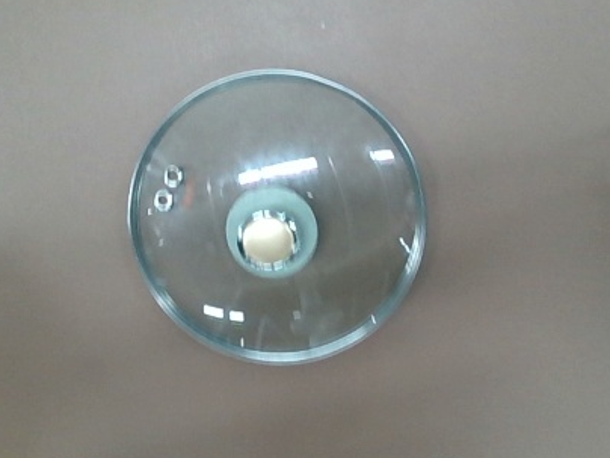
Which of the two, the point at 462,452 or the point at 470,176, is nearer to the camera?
the point at 470,176

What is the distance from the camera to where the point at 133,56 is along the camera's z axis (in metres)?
0.454

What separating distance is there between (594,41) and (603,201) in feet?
0.406

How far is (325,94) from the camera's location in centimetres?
45.7

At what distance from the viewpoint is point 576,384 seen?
0.505 metres

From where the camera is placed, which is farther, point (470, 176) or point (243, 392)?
point (243, 392)

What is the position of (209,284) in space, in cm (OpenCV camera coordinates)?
(-8.1, 4.7, 49.2)

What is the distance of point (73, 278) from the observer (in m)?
0.493

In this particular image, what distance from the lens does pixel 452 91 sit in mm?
455

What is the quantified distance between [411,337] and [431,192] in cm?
12.5

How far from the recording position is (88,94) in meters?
0.461

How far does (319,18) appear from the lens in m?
0.446

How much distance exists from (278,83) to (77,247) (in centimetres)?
21.4

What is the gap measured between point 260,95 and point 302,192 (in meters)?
0.082

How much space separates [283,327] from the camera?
49.8 centimetres

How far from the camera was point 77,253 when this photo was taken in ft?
1.603

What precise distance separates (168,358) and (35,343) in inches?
4.65

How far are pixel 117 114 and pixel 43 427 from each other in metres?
0.293

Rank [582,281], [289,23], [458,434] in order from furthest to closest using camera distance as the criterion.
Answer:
[458,434] → [582,281] → [289,23]

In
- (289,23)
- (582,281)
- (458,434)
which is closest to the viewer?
(289,23)

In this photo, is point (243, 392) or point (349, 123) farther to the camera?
point (243, 392)

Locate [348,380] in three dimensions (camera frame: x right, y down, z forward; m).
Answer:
(0.038, 0.133, 0.508)

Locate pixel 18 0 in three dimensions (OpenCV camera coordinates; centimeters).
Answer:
(-21.8, -17.3, 44.7)
